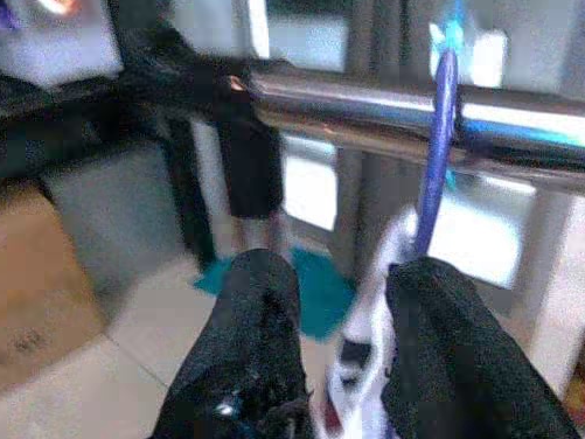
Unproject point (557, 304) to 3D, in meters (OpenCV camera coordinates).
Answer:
(0.387, 0.124, 0.673)

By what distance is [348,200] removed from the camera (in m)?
1.125

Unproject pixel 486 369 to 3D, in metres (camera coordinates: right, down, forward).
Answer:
(0.027, 0.021, 0.065)

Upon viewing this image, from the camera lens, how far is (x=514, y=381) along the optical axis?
0.207ft

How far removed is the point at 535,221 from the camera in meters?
1.003

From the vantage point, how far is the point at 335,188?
1146mm

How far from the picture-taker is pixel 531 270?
3.484 ft

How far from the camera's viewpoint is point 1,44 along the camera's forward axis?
1.023 meters

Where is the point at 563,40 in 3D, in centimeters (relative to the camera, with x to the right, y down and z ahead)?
(49.9, -33.0, 85.7)

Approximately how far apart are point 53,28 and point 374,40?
65.5 centimetres

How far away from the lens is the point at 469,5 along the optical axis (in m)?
0.916

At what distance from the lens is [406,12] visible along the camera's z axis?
87.8cm

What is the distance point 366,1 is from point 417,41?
0.138m

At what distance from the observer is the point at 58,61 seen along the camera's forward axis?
1014mm

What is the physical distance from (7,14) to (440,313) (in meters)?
1.141

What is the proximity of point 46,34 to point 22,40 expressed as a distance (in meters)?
0.045
